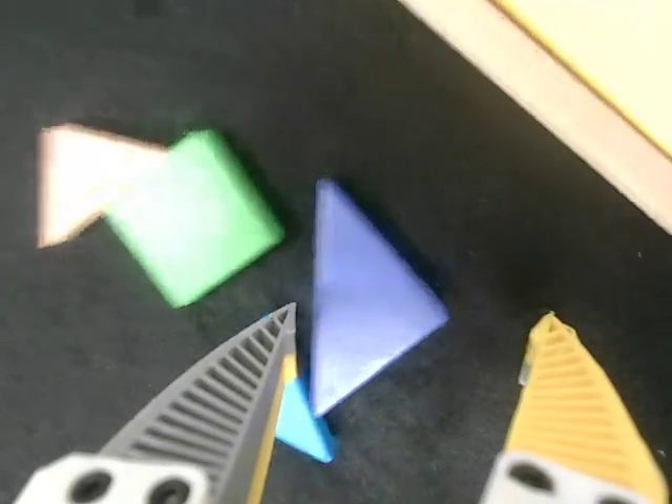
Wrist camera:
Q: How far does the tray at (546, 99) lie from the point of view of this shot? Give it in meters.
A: ~0.113 m.
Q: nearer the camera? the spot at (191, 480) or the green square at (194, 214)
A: The spot at (191, 480).
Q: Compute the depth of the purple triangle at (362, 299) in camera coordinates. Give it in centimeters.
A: ~12.7 cm.
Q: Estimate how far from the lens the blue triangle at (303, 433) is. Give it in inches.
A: ~5.6 in.
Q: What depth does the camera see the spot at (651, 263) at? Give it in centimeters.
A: ~11.9 cm.
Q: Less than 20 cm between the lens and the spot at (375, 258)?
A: Yes.
